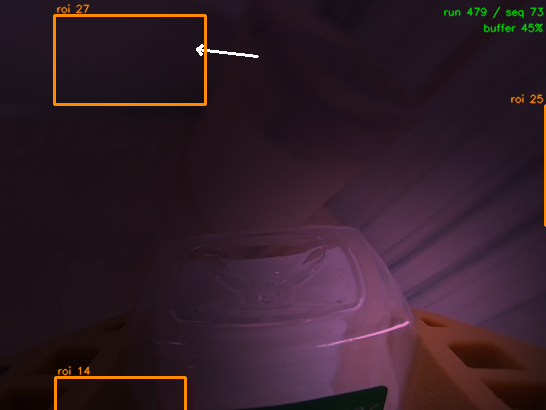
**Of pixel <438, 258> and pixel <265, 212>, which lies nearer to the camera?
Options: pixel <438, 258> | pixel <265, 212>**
pixel <265, 212>

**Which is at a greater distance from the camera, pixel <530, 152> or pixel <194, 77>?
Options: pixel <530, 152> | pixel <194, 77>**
pixel <194, 77>

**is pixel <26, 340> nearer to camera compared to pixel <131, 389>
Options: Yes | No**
No

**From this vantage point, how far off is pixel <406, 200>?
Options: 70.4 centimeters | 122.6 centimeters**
70.4 centimeters

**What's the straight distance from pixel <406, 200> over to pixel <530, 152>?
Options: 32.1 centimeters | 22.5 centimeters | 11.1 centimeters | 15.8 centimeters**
22.5 centimeters

